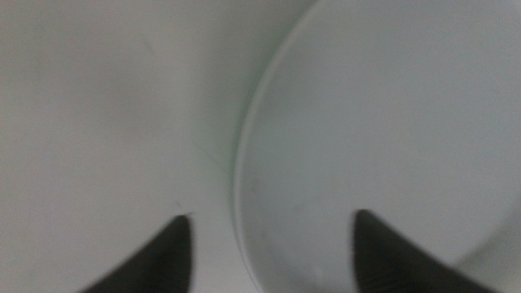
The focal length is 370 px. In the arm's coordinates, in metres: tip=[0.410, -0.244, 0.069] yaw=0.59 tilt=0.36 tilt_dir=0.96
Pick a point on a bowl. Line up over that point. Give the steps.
Bowl: pixel (391, 122)
Spot straight below the gripper: (235, 188)
Offset right in the picture ≈ 0.075 m
Offset up in the picture ≈ 0.023 m
Picture right, in the arm's axes = (cos(yaw), sin(yaw)) = (cos(0.59), sin(0.59)) = (0.831, 0.556)
Picture up, in the arm's axes = (-sin(yaw), cos(yaw)) = (-0.556, 0.831)
Move = offset right · picture right + offset up · picture up = 0.075 · (0.831, 0.556) + 0.023 · (-0.556, 0.831) = (0.050, 0.061) m
Goal = tip + move = (0.410, -0.244) + (0.050, 0.061) = (0.460, -0.183) m
Length of the move = √(0.050² + 0.061²) = 0.079 m
Lined up to begin with (within 0.02 m)? 0.079 ≥ 0.02, so no
